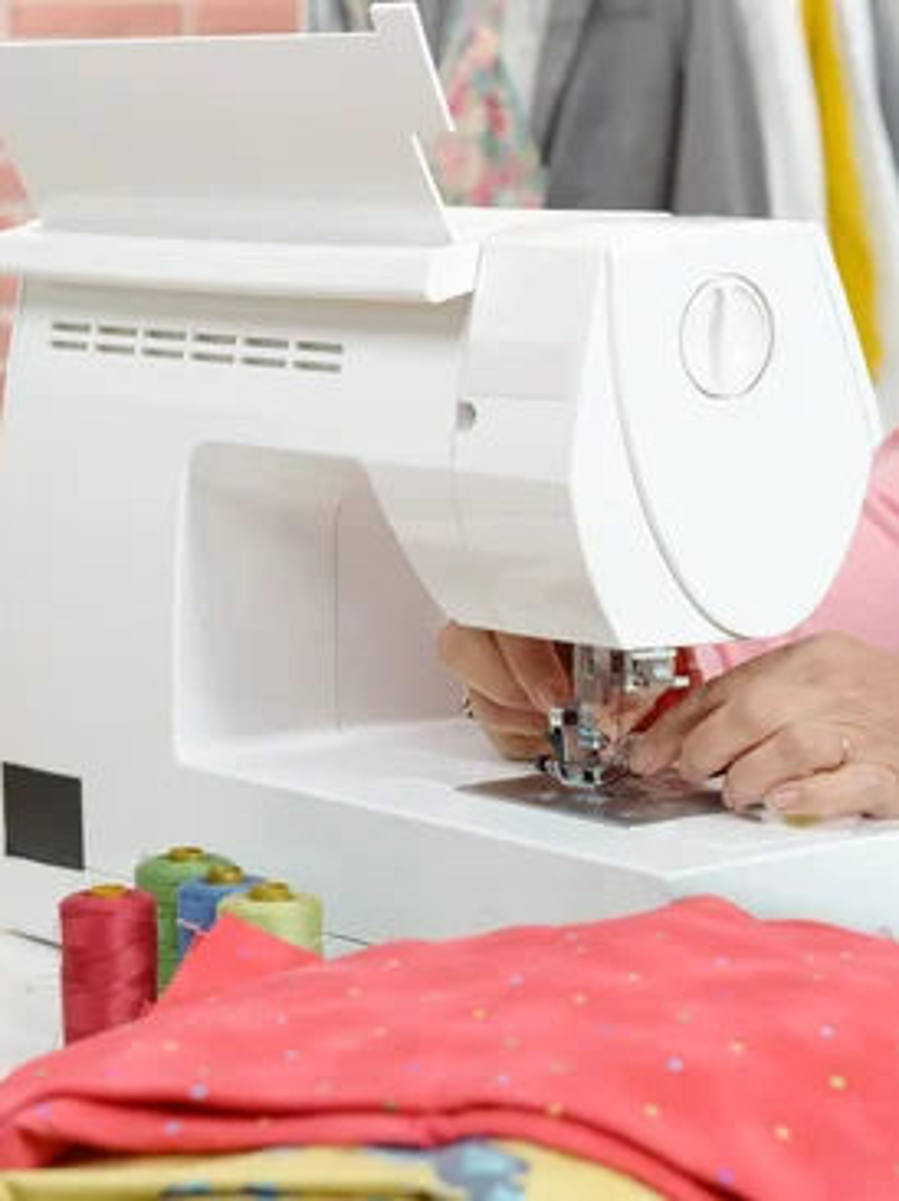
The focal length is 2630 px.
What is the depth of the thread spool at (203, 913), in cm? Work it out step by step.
Edge pixels: (177, 955), (258, 877)
Physical size ~ 5.9 cm
Size in pixels = sqrt((258 - 177)**2 + (955 - 877)**2) = 112 px
Distance = focal length * physical size / size in pixels = 2630 * 5.9 / 112 = 138.5 cm
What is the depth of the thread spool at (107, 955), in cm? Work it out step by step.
Edge pixels: (107, 884), (109, 1030)
Physical size ~ 7.7 cm
Size in pixels = sqrt((109 - 107)**2 + (1030 - 884)**2) = 146 px
Distance = focal length * physical size / size in pixels = 2630 * 7.7 / 146 = 138.7 cm
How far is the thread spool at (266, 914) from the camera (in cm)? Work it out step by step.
Edge pixels: (217, 903), (323, 945)
Physical size ~ 5.7 cm
Size in pixels = sqrt((323 - 217)**2 + (945 - 903)**2) = 114 px
Distance = focal length * physical size / size in pixels = 2630 * 5.7 / 114 = 131.5 cm
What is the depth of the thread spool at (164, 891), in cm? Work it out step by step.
Edge pixels: (228, 859), (157, 990)
Physical size ~ 8.2 cm
Size in pixels = sqrt((228 - 157)**2 + (990 - 859)**2) = 149 px
Distance = focal length * physical size / size in pixels = 2630 * 8.2 / 149 = 144.7 cm
